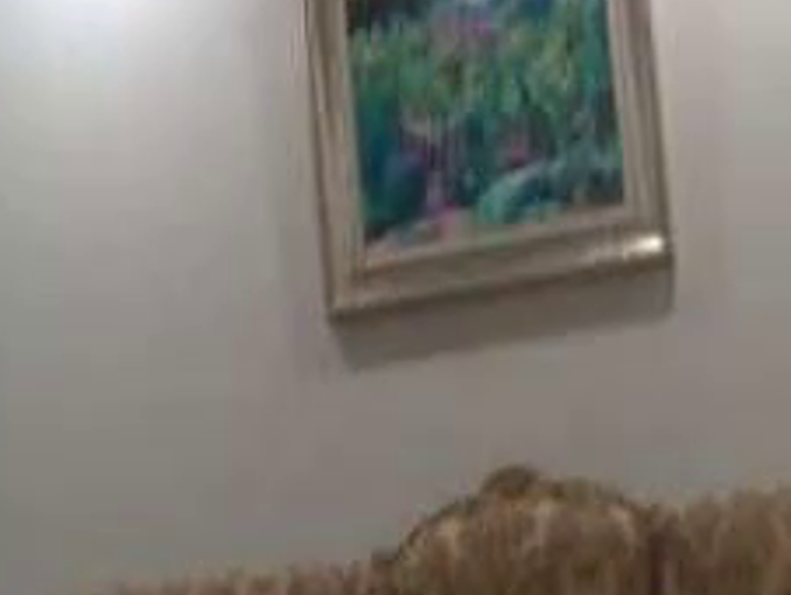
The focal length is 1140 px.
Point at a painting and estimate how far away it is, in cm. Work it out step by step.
Pixel: (488, 103)
Edges: (317, 123), (654, 86)
Size in pixels = sqrt((654 - 317)^2 + (123 - 86)^2) = 339 px
True size ≈ 78.5 cm
Depth = focal length * true size / size in pixels = 1140 * 78.5 / 339 = 264.0 cm
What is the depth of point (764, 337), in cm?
257.4
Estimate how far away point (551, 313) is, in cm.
262.9
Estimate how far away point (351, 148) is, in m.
2.682
